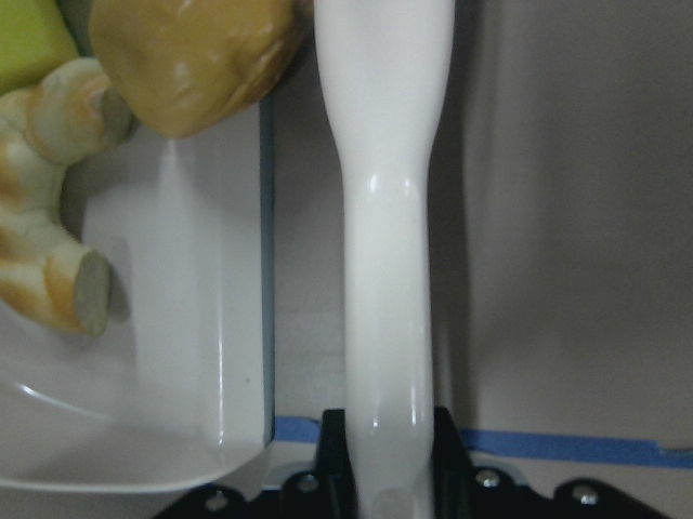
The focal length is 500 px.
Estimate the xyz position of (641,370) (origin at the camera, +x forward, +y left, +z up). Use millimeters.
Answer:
(181, -106, -39)

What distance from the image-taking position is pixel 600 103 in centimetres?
18.0

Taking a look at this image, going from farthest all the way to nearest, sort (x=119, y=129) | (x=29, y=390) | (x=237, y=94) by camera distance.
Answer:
(x=29, y=390) → (x=119, y=129) → (x=237, y=94)

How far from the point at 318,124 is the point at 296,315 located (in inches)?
3.02

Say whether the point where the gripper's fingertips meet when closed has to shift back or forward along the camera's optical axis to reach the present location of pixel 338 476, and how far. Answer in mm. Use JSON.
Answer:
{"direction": "back", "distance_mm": 37}

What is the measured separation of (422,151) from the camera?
0.430ft

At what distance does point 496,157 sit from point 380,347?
9.8cm

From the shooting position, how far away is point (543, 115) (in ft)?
0.60

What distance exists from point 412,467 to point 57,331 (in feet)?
0.58

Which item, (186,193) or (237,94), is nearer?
(237,94)

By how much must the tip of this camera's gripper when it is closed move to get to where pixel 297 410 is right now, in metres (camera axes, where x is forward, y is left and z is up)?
(0.045, 0.033, -0.003)

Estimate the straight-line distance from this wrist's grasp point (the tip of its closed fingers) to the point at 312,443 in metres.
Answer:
0.05

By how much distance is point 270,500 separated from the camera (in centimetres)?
11.4

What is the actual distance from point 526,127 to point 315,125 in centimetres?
8.0

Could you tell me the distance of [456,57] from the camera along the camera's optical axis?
7.43 inches

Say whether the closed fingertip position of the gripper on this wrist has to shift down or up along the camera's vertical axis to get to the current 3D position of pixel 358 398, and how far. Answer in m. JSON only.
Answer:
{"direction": "up", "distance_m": 0.023}

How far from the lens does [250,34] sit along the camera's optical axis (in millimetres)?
158

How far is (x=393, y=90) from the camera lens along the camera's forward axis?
127mm

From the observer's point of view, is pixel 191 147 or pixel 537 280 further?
pixel 191 147

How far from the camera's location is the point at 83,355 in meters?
0.22

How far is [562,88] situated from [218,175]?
13.6 centimetres

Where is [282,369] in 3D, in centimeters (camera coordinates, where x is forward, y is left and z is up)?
(20.6, 2.7, -4.4)

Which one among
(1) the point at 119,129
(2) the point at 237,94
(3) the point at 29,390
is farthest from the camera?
(3) the point at 29,390

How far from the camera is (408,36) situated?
0.13 m

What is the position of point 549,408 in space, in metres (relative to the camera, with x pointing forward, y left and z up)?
(0.187, -0.075, -0.055)

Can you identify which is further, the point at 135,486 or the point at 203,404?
the point at 203,404

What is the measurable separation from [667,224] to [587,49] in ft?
0.23
